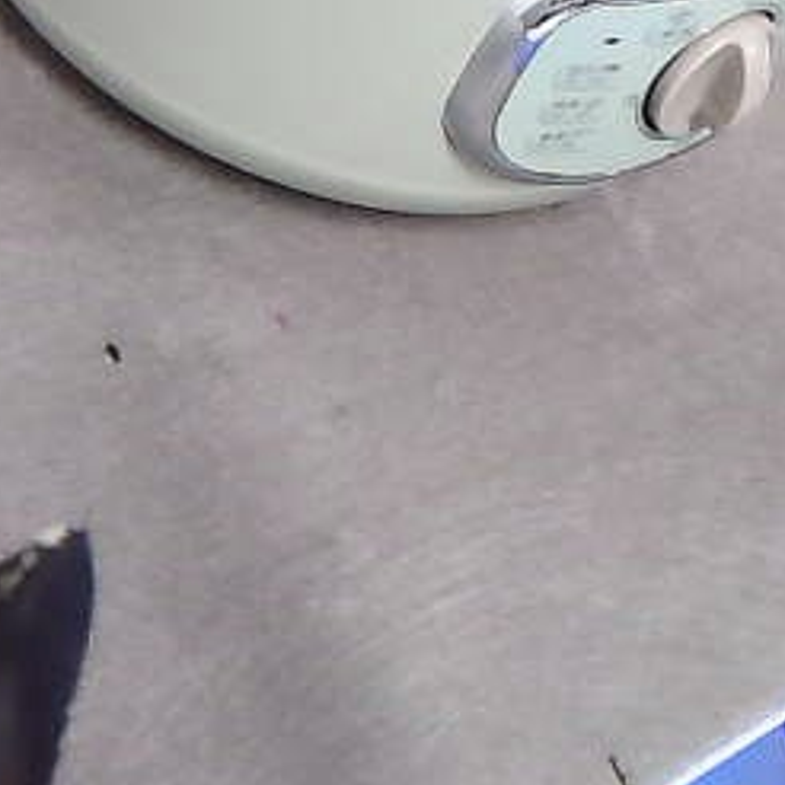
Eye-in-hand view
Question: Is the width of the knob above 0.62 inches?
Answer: yes

